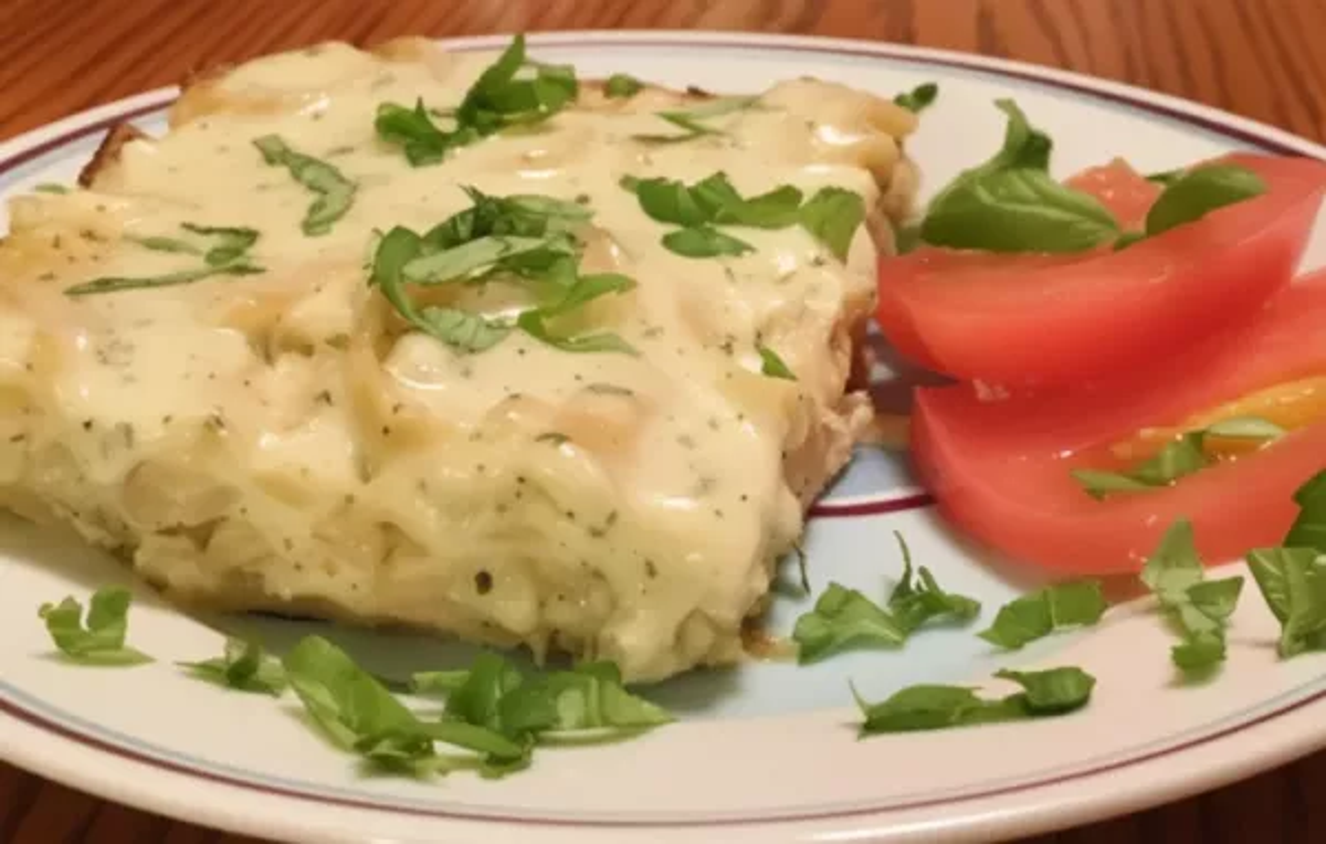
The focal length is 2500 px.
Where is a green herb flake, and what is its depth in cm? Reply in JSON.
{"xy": [977, 708], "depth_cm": 35.6}
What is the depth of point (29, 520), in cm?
40.3
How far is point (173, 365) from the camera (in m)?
0.391
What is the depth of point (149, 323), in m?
0.399
